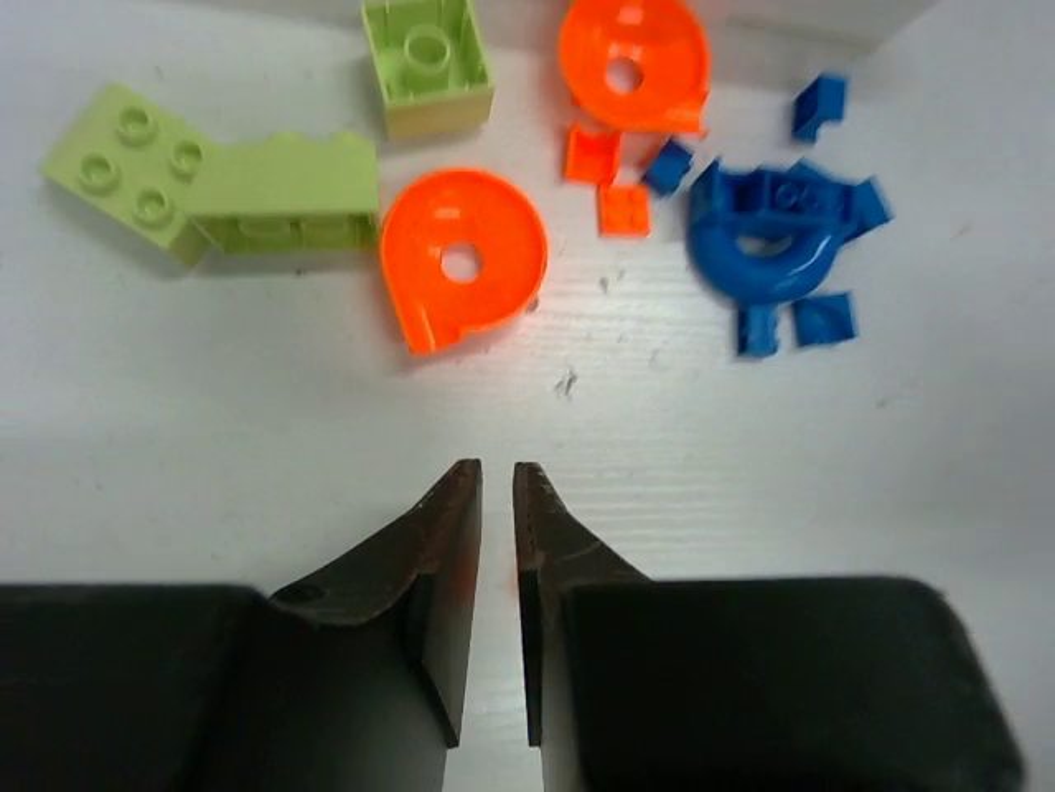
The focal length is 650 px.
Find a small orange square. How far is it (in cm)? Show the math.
Pixel: (620, 205)
Edge pixels: (599, 211), (648, 211)
Size in the image = 648 - 599 = 49 px
True size ≈ 1.6 cm
Distance from the camera = focal length * true size / size in the image = 650 * 1.6 / 49 = 21.2 cm
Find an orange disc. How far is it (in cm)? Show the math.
Pixel: (452, 207)
Edge pixels: (430, 173), (492, 326)
Size in the image = sqrt((492 - 430)^2 + (326 - 173)^2) = 165 px
True size ≈ 4.6 cm
Distance from the camera = focal length * true size / size in the image = 650 * 4.6 / 165 = 18.1 cm
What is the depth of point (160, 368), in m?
0.183
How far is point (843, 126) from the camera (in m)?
0.225
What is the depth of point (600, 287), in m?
0.206
